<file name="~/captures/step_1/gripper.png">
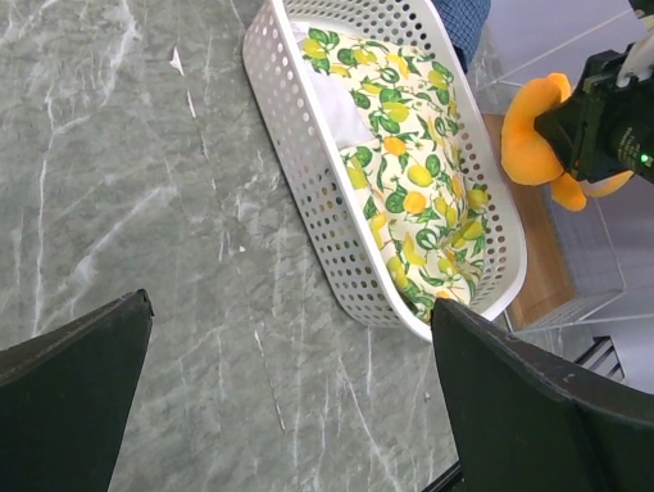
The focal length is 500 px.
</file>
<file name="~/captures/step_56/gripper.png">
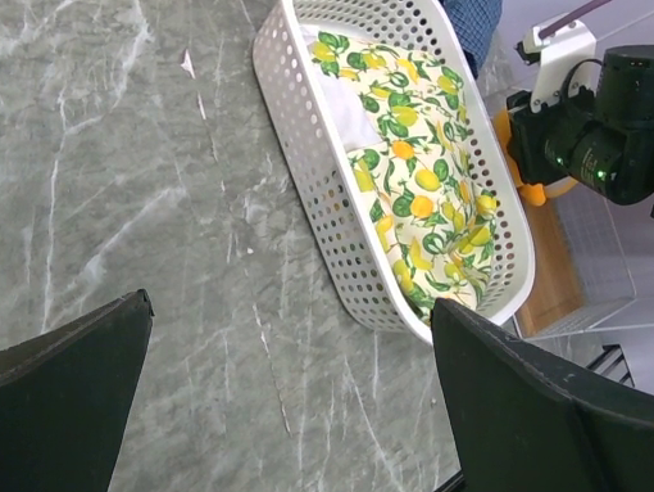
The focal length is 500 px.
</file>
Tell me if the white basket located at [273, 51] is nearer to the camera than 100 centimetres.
yes
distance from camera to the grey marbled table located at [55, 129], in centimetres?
32.4 centimetres
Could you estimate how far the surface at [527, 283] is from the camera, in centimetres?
50.0 centimetres
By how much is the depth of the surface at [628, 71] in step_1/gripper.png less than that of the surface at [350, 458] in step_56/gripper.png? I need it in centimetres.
6.3 centimetres
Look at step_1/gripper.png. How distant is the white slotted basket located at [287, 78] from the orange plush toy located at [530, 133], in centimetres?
23.7 centimetres
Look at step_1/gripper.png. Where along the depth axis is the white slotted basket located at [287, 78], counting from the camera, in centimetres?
38.9 centimetres
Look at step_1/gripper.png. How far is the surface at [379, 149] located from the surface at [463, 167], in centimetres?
17.5 centimetres
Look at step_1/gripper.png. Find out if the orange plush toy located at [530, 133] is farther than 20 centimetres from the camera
yes
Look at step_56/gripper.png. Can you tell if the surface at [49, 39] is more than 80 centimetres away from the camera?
no
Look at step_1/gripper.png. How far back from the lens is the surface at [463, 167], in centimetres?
54.5 centimetres
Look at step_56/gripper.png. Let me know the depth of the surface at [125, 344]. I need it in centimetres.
12.9 centimetres
